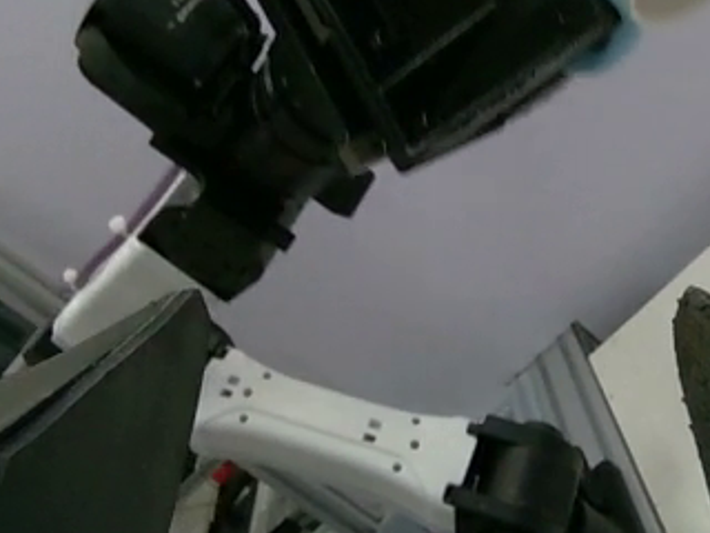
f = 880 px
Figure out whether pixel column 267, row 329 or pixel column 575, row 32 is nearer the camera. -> pixel column 575, row 32
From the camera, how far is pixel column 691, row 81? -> 29.2 in
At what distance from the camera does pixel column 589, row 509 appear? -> 23.2 in
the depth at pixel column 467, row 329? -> 34.0 in
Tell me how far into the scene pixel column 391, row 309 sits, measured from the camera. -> 33.7 in
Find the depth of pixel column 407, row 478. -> 21.7 in
